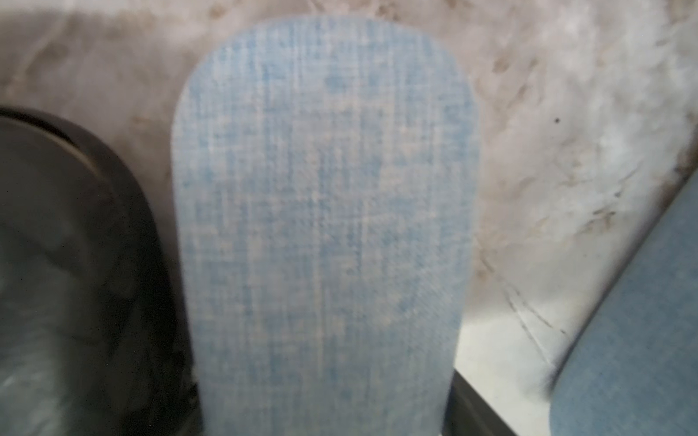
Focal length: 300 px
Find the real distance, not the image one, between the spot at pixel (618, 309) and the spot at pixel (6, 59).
approximately 19.3 cm
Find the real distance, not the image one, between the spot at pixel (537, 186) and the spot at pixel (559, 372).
approximately 8.4 cm
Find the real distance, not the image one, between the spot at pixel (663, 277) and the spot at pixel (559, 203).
approximately 3.9 cm
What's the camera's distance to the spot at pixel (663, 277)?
approximately 10.3 cm
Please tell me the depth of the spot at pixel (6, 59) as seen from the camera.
approximately 6.3 cm
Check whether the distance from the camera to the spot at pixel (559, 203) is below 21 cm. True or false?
true
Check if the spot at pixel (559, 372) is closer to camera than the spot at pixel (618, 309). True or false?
false
